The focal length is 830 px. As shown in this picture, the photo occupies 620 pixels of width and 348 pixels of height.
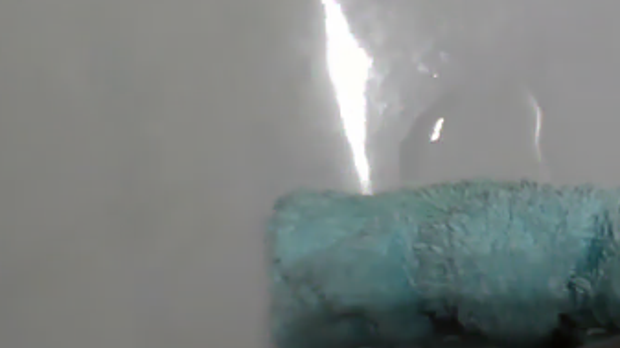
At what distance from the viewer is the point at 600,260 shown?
15.4 centimetres

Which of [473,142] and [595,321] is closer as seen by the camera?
[595,321]

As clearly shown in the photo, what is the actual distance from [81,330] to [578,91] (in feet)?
0.575

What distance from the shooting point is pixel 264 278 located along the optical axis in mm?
266

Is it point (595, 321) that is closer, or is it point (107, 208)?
point (595, 321)

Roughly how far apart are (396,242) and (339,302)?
1.6cm

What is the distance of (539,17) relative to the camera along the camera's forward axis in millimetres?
265

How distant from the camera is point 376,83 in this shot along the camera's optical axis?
0.267 metres

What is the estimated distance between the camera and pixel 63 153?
271mm

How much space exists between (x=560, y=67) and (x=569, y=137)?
0.023m

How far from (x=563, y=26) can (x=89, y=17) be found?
0.154 m

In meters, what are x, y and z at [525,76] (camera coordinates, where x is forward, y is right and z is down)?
(0.265, 0.070, -0.032)

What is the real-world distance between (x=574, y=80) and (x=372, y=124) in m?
0.067

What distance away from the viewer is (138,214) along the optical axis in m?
0.269

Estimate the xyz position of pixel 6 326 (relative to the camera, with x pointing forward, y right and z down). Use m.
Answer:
(0.269, -0.095, 0.048)

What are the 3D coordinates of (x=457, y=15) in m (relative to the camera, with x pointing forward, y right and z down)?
(0.266, 0.048, -0.051)

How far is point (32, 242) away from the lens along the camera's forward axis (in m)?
0.270

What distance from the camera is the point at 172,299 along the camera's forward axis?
0.267m

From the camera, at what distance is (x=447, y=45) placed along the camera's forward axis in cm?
26.6

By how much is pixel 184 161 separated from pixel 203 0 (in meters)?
0.052
